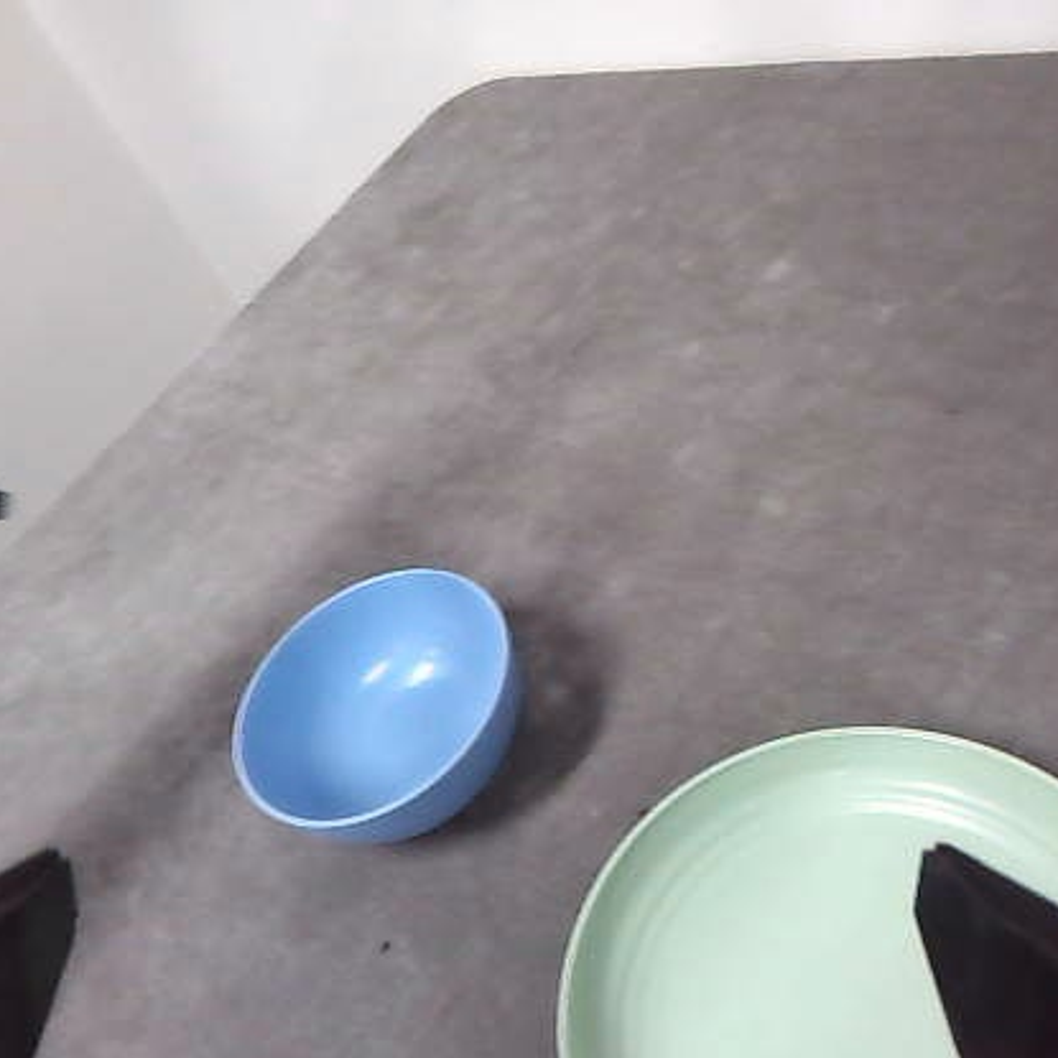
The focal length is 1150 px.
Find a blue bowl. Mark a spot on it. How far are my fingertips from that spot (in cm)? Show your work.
Where the fingertips would meet: pixel (503, 884), depth ≈ 12.3 cm
Blue bowl: pixel (376, 715), depth ≈ 55.2 cm
Forward = object depth − fingertip depth = 55.2 − 12.3 = 42.9 cm
Right of the fingertips ≈ -5.8 cm
Down from the fingertips ≈ 2.2 cm
Total distance = √(forward² + right² + down²) = √(42.9² + (-5.8)² + 2.2²) = 43.3 cm
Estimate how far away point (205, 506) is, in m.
0.751
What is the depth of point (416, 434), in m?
0.705
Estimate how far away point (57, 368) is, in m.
1.272
